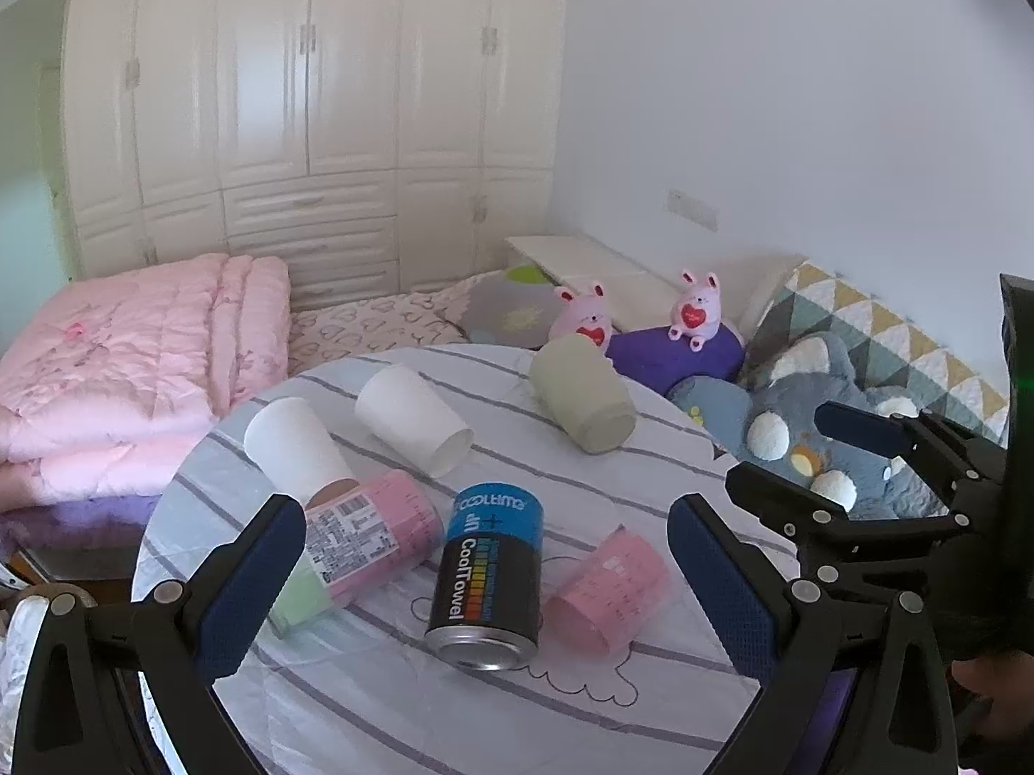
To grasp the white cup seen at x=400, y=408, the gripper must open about 58 millimeters.
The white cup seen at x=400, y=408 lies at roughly 351 millimeters from the camera.
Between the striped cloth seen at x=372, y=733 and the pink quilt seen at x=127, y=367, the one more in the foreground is the striped cloth.
